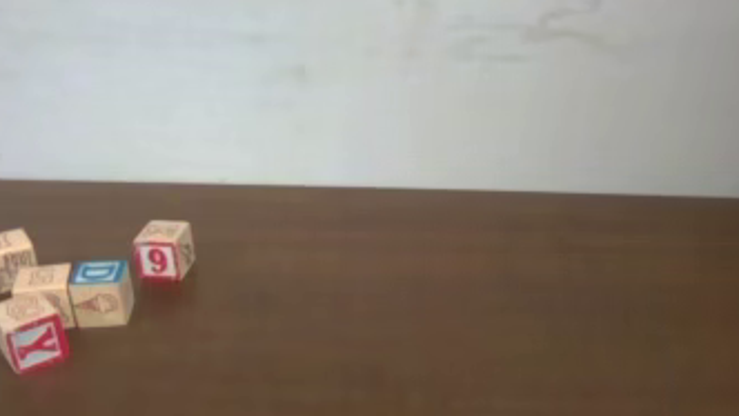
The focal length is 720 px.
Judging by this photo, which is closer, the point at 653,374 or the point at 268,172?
the point at 653,374

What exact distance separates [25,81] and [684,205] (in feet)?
1.835

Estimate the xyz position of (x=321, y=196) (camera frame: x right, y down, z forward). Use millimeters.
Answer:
(-40, -9, 617)

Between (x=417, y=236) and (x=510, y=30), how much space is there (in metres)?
0.177

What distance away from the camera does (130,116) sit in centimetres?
61.7

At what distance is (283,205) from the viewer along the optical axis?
1.962ft

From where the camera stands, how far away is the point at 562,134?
1.990 ft

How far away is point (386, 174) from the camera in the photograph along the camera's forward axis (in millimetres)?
630

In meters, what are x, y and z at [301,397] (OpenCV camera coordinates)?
(-0.036, 0.101, 0.378)

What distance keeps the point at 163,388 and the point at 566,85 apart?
39.0 cm

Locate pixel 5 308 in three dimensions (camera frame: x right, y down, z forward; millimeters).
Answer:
(-202, 56, 397)

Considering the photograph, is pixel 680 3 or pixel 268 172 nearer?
pixel 680 3

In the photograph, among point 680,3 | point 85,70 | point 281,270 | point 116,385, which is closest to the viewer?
point 116,385

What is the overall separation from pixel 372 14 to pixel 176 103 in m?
0.179

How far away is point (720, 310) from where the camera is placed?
461mm

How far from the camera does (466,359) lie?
0.410 meters

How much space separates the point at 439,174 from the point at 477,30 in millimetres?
124

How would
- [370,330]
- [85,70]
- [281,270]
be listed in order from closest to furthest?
[370,330]
[281,270]
[85,70]

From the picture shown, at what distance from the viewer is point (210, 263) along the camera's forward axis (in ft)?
1.673

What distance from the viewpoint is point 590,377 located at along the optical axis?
1.299 ft

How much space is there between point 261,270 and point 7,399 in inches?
7.16

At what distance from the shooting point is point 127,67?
59.9cm

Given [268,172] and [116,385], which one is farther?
[268,172]
